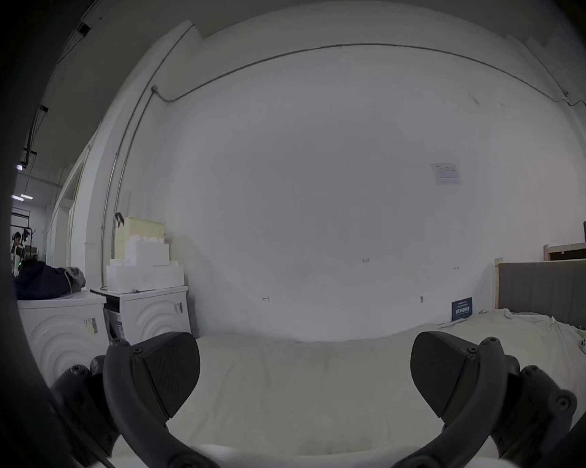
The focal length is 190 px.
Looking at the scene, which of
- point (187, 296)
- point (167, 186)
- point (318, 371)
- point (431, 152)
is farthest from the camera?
point (167, 186)

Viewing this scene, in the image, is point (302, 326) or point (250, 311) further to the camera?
point (250, 311)

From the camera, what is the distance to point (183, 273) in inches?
55.61

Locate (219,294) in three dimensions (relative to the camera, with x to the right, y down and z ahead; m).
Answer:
(-0.543, 0.437, 1.299)

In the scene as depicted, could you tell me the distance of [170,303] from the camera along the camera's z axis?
1063 millimetres

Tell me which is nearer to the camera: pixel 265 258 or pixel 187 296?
pixel 265 258

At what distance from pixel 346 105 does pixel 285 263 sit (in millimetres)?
1273

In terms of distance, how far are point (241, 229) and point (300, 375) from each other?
0.983 meters

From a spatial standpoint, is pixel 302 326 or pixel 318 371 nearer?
pixel 318 371

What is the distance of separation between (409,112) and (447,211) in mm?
816

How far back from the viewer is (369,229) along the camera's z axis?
1.097m

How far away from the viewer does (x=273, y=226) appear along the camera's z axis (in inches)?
49.43

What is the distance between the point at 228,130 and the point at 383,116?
4.213 feet

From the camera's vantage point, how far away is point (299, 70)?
1432 mm

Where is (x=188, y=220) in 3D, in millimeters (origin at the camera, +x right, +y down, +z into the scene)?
(-882, -116, 1468)

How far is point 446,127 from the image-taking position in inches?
40.13

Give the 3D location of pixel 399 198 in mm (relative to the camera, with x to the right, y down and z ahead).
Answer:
(662, -229, 1071)

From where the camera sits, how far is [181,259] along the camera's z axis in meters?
1.437

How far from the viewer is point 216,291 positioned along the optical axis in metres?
1.308

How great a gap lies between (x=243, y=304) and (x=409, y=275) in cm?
109.4

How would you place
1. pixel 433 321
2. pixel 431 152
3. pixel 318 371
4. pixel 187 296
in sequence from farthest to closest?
pixel 187 296 → pixel 431 152 → pixel 433 321 → pixel 318 371

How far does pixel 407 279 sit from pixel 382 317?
274 millimetres

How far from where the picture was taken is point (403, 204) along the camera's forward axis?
1.060 m
